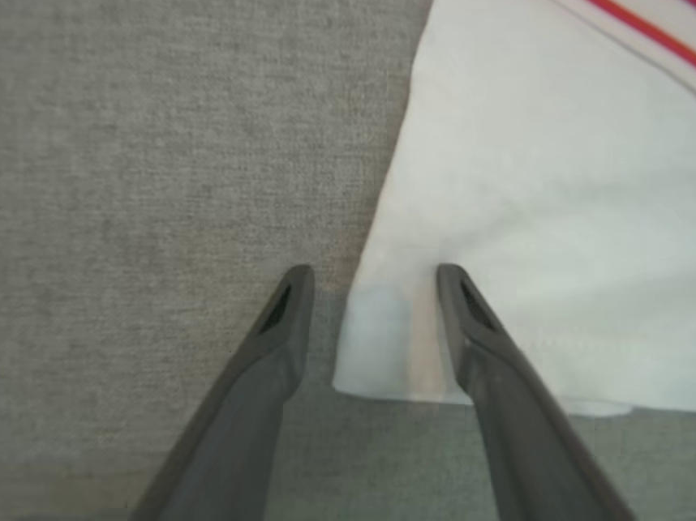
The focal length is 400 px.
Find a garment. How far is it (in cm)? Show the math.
Pixel: (659, 240)
Opposite edges: (584, 412), (693, 7)
Apparent size = √((693 − 584)² + (412 − 7)²) = 419 px
True size ≈ 11.7 cm
Distance from the camera = focal length × true size / apparent size = 400 × 11.7 / 419 = 11.2 cm
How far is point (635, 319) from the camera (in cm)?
10.5
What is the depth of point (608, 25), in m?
0.107
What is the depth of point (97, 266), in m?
0.088
